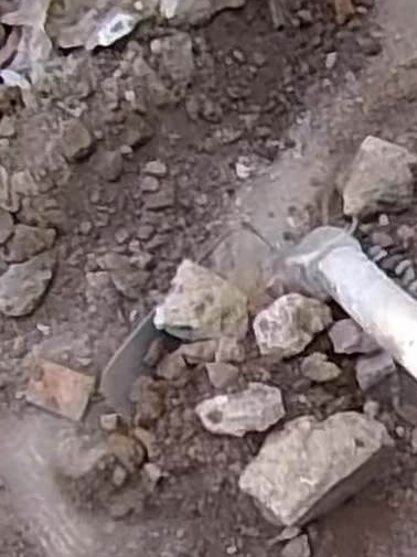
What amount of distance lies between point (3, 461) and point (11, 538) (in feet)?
0.240

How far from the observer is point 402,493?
755mm

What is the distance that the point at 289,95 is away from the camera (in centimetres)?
90.4

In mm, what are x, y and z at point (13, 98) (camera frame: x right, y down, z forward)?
(-195, -179, 859)

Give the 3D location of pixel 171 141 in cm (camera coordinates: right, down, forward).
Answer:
(-3.7, -13.5, 84.9)

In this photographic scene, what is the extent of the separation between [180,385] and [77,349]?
6.12 inches

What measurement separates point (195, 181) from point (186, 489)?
1.020 ft

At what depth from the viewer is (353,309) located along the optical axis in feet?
2.208

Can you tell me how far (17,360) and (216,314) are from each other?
23.0cm

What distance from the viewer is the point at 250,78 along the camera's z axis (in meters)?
0.888

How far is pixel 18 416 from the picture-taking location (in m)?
0.801

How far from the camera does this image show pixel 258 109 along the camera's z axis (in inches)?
34.87

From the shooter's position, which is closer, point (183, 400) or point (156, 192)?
point (183, 400)

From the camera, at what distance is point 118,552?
0.751 m

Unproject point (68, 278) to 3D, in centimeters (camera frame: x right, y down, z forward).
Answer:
(-14.0, 0.1, 84.1)

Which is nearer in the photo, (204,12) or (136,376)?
(136,376)

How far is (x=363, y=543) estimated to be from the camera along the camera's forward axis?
0.742 m

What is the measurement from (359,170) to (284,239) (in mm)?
107

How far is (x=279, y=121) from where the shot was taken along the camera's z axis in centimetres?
89.6

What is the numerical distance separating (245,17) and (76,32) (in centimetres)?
17.2
